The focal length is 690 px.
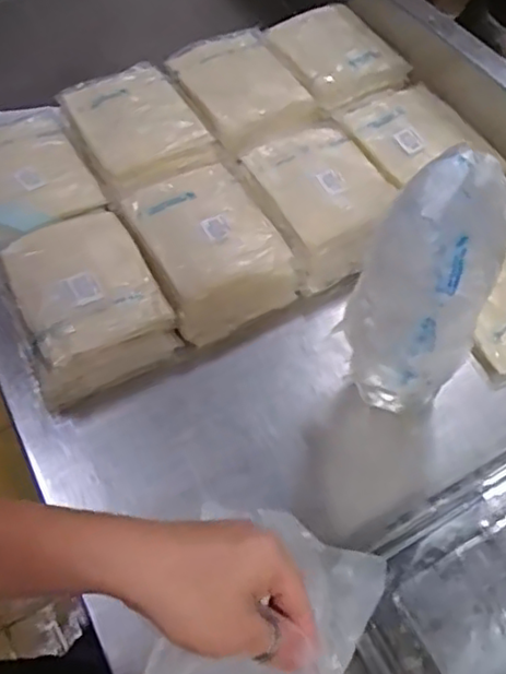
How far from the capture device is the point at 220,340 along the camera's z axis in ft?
2.66

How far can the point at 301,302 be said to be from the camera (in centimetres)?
83.6

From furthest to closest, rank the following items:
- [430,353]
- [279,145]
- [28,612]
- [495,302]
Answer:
[28,612] > [279,145] > [495,302] > [430,353]

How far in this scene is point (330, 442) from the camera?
30.78 inches

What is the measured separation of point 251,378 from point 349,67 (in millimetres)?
485

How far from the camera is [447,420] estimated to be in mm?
755

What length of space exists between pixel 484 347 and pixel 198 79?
1.752 feet

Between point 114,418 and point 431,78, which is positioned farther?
point 431,78

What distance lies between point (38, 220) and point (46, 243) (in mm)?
51

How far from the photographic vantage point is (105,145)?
88.0cm

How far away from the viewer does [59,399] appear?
745mm

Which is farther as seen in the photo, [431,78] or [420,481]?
[431,78]

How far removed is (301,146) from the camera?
2.885 feet

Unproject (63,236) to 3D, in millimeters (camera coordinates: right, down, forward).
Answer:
(-223, -120, 811)

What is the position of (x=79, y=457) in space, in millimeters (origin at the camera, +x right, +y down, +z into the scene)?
(-182, 124, 747)

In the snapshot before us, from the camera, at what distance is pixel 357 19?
972 millimetres

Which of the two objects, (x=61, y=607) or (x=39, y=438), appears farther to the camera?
(x=61, y=607)

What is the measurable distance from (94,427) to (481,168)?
489 millimetres

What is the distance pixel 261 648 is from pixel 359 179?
57.8 cm

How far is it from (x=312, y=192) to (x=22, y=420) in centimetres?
42.5

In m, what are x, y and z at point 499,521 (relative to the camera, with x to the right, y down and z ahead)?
(0.232, 0.171, 0.671)

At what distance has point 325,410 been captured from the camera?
2.576ft

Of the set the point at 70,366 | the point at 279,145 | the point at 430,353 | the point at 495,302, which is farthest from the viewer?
the point at 279,145
